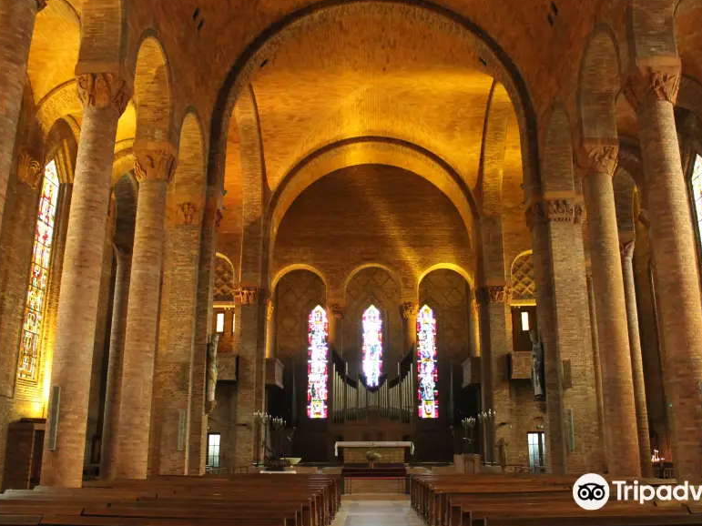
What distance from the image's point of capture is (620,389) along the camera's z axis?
41.7ft

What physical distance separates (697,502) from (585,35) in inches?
394

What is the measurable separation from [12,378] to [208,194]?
6329mm

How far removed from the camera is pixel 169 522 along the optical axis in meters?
5.41

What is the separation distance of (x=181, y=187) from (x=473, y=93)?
35.5 feet

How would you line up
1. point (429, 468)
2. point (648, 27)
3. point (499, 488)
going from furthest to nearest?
point (429, 468) → point (648, 27) → point (499, 488)

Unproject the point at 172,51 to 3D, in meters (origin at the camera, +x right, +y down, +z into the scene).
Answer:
(-3.68, -4.37, 14.28)

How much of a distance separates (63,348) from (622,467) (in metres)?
9.60

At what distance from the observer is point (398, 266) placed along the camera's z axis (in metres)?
28.6

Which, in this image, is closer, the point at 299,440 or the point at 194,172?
the point at 194,172

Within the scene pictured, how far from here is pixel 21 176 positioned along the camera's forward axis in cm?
1683

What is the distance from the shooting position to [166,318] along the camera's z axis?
1648 centimetres

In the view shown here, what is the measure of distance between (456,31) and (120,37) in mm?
10065

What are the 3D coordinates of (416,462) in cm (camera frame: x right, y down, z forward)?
(254, 772, 2657)

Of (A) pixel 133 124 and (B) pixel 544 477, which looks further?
(A) pixel 133 124

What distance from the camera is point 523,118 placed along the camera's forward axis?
57.4 ft

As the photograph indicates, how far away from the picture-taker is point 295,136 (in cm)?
2461

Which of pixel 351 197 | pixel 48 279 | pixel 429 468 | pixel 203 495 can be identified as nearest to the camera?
pixel 203 495

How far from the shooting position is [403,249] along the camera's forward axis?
28749mm

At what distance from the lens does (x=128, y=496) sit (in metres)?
7.54

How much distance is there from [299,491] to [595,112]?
32.6ft

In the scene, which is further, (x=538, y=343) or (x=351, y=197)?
(x=351, y=197)

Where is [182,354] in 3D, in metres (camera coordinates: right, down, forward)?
(-3.74, 2.03, 15.37)
